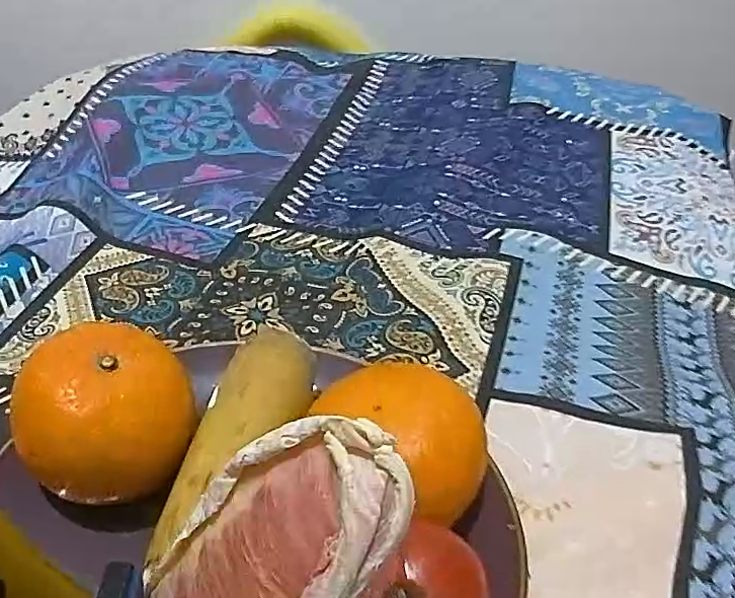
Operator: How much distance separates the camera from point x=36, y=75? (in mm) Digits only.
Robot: 1256
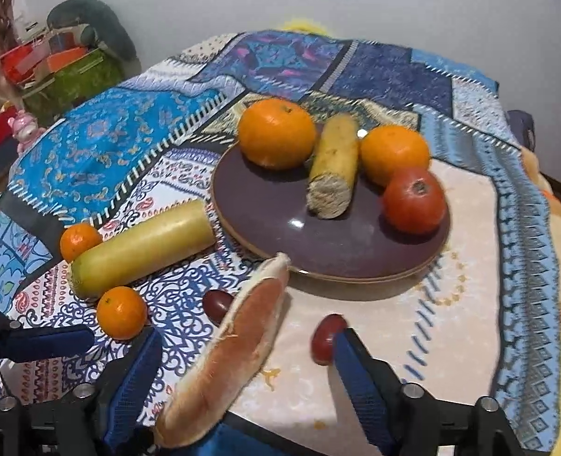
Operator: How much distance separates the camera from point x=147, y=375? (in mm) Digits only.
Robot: 84
